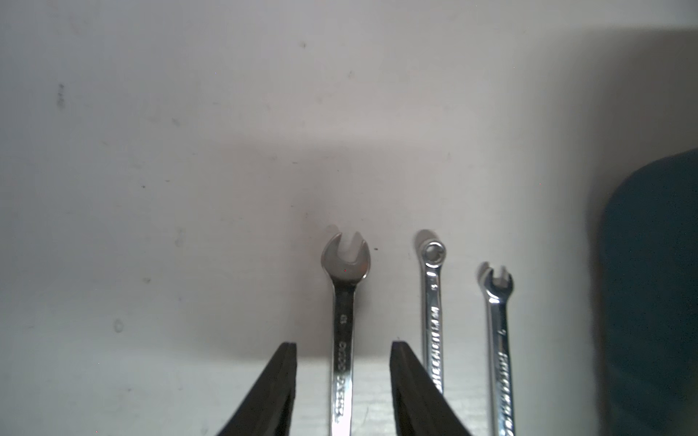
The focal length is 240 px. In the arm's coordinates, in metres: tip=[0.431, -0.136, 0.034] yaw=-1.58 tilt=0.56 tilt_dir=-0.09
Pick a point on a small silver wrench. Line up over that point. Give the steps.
Small silver wrench: pixel (432, 250)
Spot straight below the gripper: (344, 330)
Offset right in the picture ≈ 0.045 m
Offset up in the picture ≈ 0.035 m
Picture right, in the arm's axes = (cos(yaw), sin(yaw)) = (cos(-1.58), sin(-1.58)) = (-0.009, -1.000)
Picture up, in the arm's axes = (-sin(yaw), cos(yaw)) = (1.000, -0.009)
Move = offset right * picture right + offset up * picture up = 0.045 * (-0.009, -1.000) + 0.035 * (1.000, -0.009) = (0.035, -0.045) m
New position = tip + move = (0.431, -0.136) + (0.035, -0.045) = (0.466, -0.181) m
Distance to move = sqrt(0.035^2 + (-0.045)^2) = 0.057 m
Lined up to begin with (within 0.02 m)? 0.057 >= 0.02, so no
